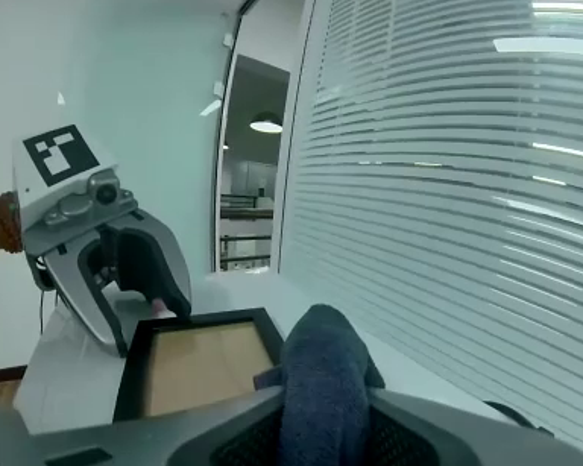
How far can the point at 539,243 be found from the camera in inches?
7.68

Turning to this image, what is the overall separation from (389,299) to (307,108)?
0.543 meters

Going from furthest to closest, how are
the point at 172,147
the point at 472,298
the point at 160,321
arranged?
the point at 172,147 > the point at 472,298 > the point at 160,321

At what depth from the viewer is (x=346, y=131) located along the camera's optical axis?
505mm

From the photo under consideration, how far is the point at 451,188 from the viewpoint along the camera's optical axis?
310 mm

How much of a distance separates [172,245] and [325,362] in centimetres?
17.9

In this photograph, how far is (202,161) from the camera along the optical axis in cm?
143.4

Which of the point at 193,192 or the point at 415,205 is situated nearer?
the point at 415,205

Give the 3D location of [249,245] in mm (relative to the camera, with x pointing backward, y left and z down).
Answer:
(-2365, 427, 119)

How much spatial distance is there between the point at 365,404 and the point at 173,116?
162.3 cm

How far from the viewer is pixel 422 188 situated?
354 mm

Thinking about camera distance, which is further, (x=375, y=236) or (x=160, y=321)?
(x=375, y=236)

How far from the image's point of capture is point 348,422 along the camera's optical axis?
6.0cm

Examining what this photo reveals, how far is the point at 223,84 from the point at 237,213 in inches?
39.86

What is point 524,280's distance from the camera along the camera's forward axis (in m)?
0.208

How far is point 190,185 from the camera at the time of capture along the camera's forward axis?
4.652 feet

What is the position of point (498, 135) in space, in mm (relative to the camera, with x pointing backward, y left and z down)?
(-245, -286, -156)

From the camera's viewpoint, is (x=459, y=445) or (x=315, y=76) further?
(x=315, y=76)

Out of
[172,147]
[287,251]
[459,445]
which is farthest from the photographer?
[172,147]

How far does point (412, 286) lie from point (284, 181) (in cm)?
46.5

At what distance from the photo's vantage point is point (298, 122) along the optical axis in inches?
25.28

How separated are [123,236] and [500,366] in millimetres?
493

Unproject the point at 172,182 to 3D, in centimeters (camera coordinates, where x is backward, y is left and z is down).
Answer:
(-135.5, 71.4, -31.3)
